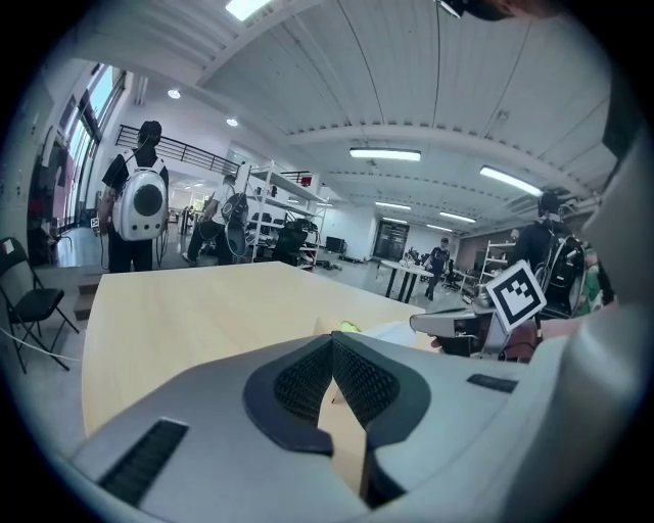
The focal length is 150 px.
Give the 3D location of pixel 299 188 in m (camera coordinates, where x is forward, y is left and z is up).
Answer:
(2.795, 0.558, 1.417)

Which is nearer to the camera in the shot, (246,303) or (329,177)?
(246,303)

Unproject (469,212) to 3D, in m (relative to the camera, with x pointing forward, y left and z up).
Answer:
(3.930, -4.653, 1.607)

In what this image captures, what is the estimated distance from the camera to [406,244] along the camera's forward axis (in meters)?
5.16

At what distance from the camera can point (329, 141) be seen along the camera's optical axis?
2.32m

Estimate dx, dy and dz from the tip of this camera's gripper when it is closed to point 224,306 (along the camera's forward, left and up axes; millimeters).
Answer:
(287, 318, -82)

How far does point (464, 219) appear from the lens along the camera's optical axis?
151.60 inches

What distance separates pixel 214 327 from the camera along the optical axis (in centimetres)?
30.5

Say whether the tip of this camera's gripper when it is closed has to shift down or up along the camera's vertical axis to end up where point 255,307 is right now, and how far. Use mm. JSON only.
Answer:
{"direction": "down", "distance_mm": 93}

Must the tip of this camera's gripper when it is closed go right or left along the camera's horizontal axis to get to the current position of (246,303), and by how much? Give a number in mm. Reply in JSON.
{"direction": "left", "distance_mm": 272}

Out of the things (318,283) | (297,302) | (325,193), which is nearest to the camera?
(297,302)

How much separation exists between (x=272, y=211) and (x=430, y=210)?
18.675 feet

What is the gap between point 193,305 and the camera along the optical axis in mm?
347

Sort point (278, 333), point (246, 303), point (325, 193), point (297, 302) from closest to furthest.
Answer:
1. point (278, 333)
2. point (246, 303)
3. point (297, 302)
4. point (325, 193)

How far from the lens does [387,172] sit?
327.7 centimetres

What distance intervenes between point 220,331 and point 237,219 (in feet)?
6.21

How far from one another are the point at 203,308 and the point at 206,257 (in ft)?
8.01

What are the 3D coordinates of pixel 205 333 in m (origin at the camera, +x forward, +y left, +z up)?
(0.275, 0.277, -0.163)

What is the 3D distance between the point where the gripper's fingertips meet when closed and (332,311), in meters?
0.46

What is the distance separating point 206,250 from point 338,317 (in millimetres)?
2900

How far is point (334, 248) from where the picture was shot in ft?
18.62

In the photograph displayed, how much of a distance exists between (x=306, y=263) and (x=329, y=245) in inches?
85.88

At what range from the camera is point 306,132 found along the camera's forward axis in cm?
235.3

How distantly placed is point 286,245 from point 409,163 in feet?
9.64

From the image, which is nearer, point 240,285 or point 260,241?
point 240,285

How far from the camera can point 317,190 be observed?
396.3 centimetres

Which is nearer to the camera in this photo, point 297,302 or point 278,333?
point 278,333
